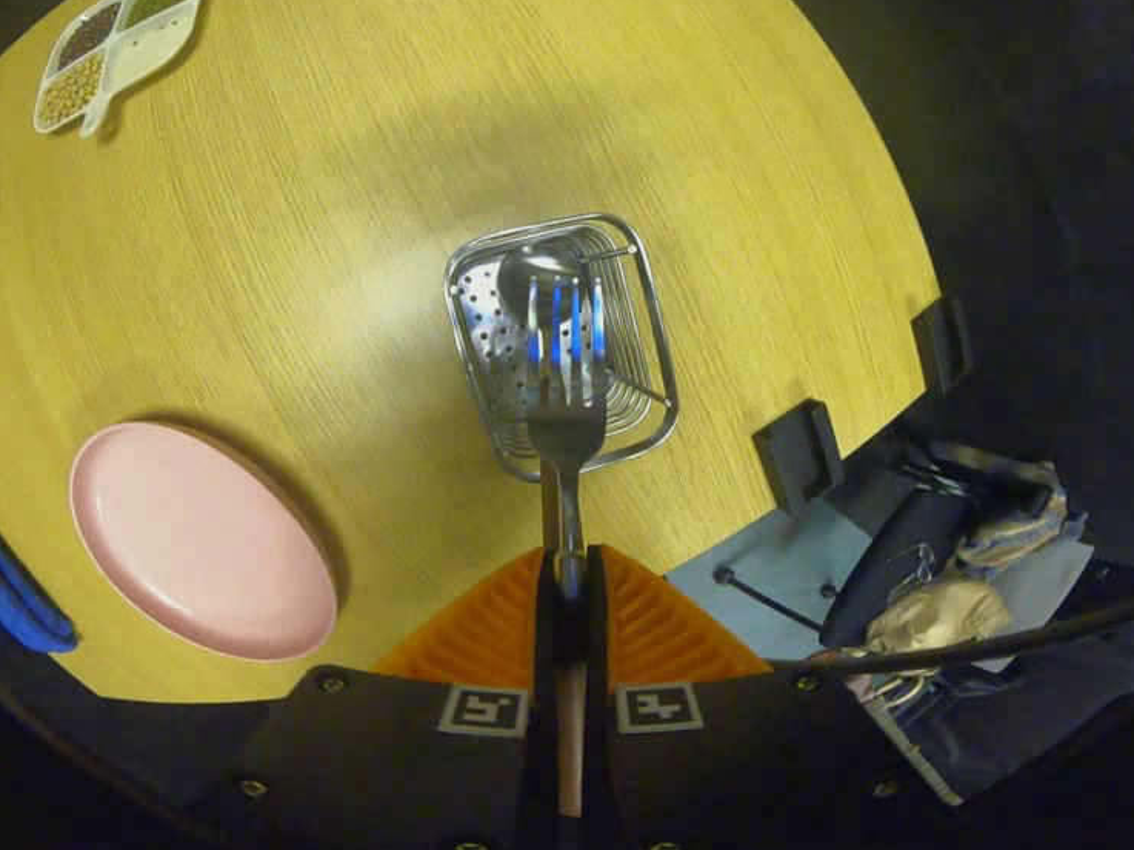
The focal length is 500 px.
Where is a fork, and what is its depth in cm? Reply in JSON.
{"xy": [554, 408], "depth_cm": 15.1}
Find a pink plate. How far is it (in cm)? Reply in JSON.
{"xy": [199, 542], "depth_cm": 23.4}
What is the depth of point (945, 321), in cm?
35.6
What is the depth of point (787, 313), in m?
0.325
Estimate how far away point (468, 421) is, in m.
0.278
